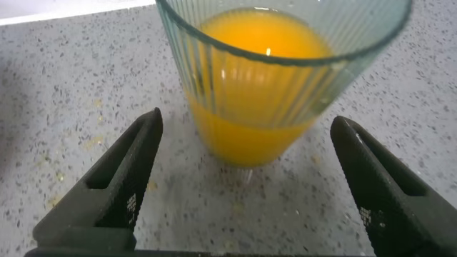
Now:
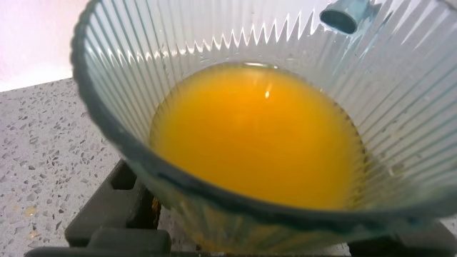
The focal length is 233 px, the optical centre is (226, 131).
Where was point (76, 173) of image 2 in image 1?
[127, 82]
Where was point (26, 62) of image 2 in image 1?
out of view
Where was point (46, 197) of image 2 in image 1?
[107, 95]
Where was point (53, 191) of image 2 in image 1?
[112, 92]
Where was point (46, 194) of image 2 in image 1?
[107, 93]
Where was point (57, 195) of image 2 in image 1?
[115, 95]
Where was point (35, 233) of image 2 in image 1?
[102, 117]
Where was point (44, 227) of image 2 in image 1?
[107, 114]
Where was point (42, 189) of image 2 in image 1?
[104, 89]
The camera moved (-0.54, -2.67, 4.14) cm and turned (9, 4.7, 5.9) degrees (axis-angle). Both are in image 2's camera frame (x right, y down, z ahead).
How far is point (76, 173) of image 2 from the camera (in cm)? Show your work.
In image 1: (127, 82)
Lens distortion: small
Corrected for the turn = (127, 82) rotated by (-9, -4.7, -5.9) degrees = (103, 130)
Parallax in y = 130 - 173 = -43 px
Pixels from centre = 130 - 131 = -1 px
Depth = (focal length * move down - pixels from centre * move ahead) / parallax = (233 * (-2.67) - (-1) * 4.14) / (-43) = (-622.11 - (-4.14)) / (-43) = -617.97 / (-43) = 14.4 cm
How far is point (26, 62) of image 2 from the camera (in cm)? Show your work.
In image 1: out of view, so can't triangulate
Estimated depth ≈ 17.1 cm
